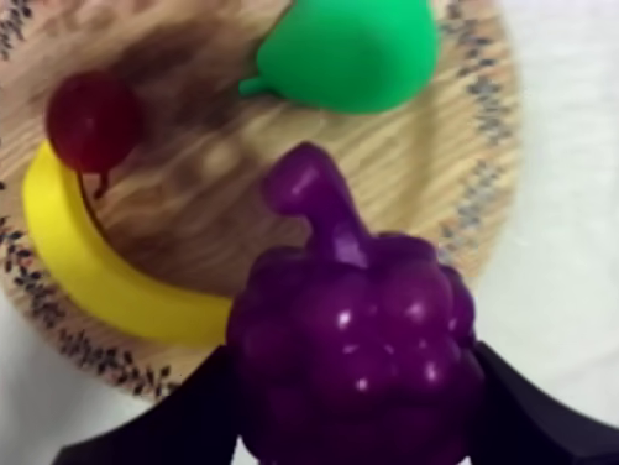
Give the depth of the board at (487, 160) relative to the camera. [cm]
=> 25.3
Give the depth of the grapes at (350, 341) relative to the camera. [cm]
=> 9.9
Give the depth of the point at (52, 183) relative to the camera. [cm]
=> 22.4
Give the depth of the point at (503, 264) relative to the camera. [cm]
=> 27.8
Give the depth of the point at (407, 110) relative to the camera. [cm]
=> 25.0
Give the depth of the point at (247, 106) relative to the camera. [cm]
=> 24.9
